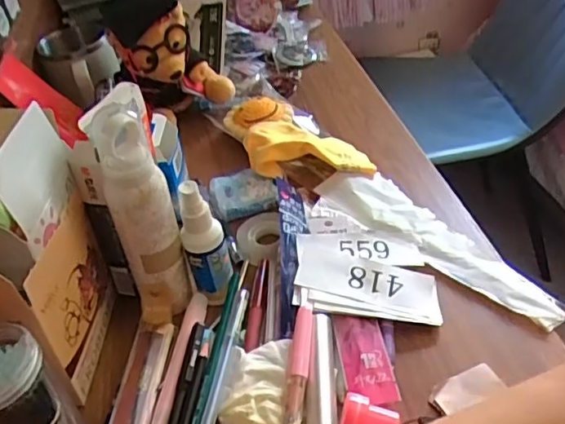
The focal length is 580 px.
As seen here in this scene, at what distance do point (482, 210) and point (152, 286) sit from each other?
3.632 feet

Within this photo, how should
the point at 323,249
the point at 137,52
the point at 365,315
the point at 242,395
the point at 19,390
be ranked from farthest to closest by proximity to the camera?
the point at 137,52 > the point at 323,249 > the point at 365,315 > the point at 242,395 > the point at 19,390

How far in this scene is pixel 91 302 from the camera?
0.46 meters

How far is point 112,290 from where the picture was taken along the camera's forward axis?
50.6cm

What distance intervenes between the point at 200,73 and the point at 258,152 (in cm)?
20.4

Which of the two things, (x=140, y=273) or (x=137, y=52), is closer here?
(x=140, y=273)

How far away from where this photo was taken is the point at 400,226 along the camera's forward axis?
0.54 metres

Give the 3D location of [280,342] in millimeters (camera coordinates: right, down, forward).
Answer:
(-2, 98, 436)

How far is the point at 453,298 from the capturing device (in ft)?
1.53

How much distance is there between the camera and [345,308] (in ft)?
1.48

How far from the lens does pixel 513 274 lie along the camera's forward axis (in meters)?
0.47

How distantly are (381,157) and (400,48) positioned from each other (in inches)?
47.72

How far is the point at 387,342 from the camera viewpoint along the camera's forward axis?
1.447ft

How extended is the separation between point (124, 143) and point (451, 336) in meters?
0.28

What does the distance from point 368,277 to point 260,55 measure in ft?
1.65

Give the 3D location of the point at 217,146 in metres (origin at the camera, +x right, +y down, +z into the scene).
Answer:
(-0.079, -0.080, 0.710)

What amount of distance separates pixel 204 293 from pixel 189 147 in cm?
31.3

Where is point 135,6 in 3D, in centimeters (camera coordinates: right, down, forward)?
(-16.3, -22.7, 64.4)

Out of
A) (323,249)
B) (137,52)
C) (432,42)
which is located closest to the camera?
(323,249)

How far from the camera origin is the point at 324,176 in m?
0.62

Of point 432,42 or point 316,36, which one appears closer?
point 316,36

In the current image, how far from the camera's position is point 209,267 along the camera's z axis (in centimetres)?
47.2

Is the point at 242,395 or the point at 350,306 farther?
the point at 350,306
